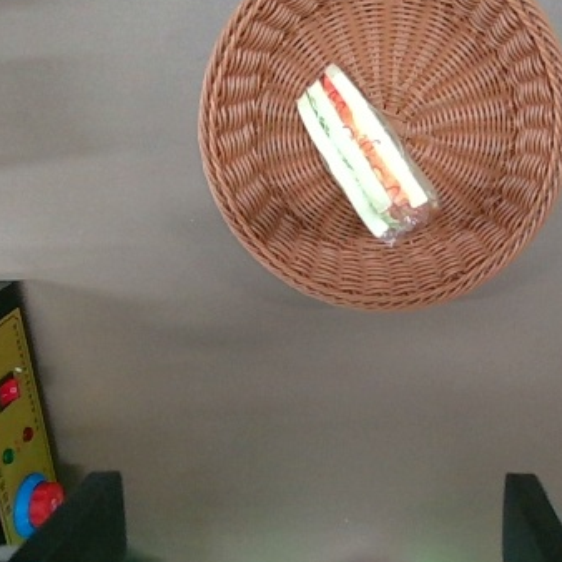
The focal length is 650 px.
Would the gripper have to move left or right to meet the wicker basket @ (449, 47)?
With respect to the fingers, the wicker basket @ (449, 47) is located on the right.

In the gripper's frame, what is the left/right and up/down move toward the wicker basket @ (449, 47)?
In the gripper's own frame, pointing the fingers straight at the wicker basket @ (449, 47) calls for a shift of 3.2 inches to the right and 6.9 inches up.

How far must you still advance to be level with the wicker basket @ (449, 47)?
The wicker basket @ (449, 47) lies ahead of the gripper tips, along the gripper axis, by 15.3 inches.

